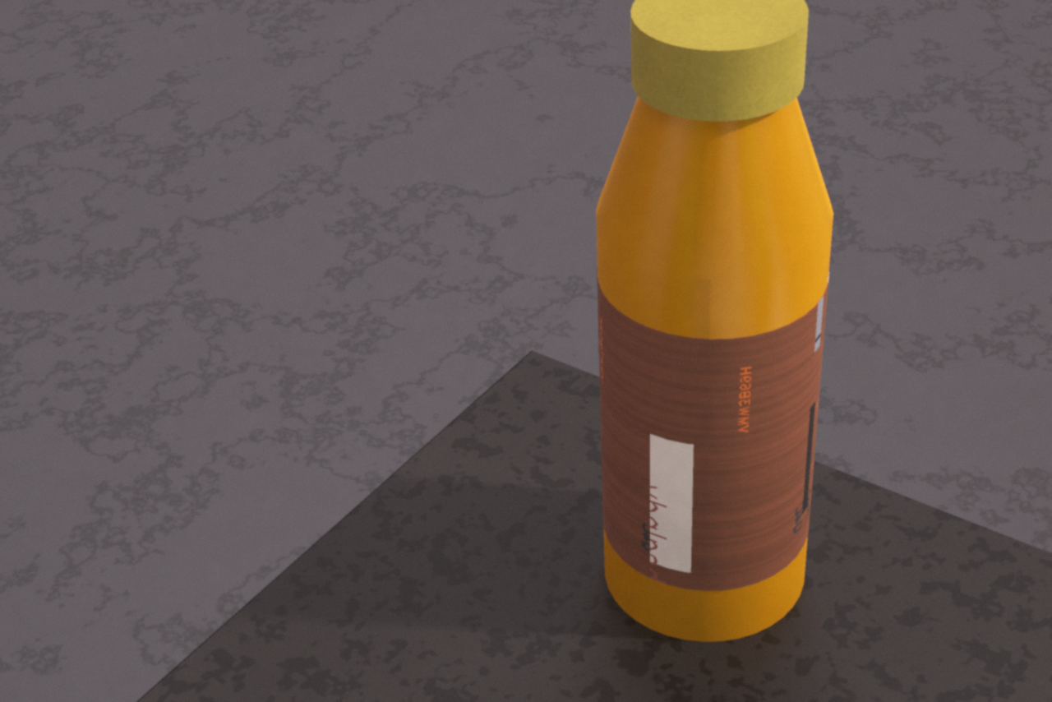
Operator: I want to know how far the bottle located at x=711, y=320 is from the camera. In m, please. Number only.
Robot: 0.29
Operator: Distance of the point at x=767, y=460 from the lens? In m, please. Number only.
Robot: 0.31
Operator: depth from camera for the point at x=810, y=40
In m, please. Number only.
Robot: 2.46
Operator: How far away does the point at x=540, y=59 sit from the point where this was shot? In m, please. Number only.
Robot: 2.45
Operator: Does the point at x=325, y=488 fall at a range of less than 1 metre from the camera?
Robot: no
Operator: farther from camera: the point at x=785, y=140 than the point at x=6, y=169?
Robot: no
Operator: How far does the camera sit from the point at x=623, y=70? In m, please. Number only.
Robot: 2.41
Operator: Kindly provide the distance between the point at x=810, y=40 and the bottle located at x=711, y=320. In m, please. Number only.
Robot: 2.25
